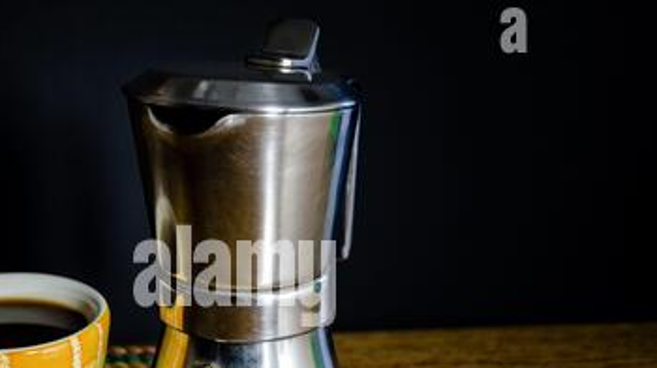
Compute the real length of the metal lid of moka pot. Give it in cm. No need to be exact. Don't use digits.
eight centimetres
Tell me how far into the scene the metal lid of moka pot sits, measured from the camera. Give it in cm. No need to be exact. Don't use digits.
forty-five centimetres
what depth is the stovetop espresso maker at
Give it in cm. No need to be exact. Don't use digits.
forty-eight centimetres
